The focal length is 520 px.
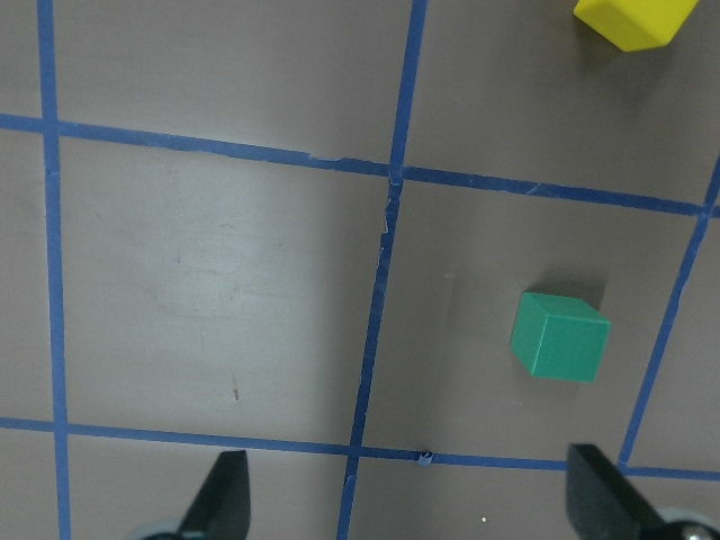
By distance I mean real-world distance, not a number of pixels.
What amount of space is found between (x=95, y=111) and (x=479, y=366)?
0.34 m

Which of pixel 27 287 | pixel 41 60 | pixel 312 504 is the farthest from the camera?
pixel 312 504

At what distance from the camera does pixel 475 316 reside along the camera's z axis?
417mm

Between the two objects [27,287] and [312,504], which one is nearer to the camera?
[27,287]

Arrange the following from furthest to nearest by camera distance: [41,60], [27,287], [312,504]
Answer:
[312,504]
[27,287]
[41,60]

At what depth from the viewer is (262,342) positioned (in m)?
0.41

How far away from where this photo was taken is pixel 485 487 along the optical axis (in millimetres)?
469

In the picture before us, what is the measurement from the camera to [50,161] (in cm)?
36.3

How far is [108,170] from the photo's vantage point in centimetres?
36.7

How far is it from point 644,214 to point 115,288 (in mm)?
406

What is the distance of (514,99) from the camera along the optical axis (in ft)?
1.21

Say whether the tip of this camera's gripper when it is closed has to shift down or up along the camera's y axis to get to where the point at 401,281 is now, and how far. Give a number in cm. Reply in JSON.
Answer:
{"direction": "up", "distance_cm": 5.0}

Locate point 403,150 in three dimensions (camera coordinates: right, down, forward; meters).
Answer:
(0.029, -0.087, 0.374)

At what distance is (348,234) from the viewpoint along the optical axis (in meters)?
0.39

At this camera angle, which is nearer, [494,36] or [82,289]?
[494,36]

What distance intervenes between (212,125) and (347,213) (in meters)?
0.11

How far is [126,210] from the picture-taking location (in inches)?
14.80

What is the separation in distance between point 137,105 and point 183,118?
3.1 centimetres

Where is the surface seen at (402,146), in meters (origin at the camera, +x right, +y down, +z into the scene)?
(0.028, -0.090, 0.373)

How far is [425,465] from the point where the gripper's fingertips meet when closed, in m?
0.32

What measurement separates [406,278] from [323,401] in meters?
0.12

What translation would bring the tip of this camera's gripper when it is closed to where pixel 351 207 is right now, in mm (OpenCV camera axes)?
(-21, -105, 225)

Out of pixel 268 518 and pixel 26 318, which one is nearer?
pixel 26 318

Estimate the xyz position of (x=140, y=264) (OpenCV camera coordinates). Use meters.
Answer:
(-0.166, -0.005, 0.389)

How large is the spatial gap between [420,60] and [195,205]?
188 millimetres

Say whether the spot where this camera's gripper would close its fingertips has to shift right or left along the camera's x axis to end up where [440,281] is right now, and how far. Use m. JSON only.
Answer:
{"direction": "right", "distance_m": 0.048}

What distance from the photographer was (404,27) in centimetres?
35.0
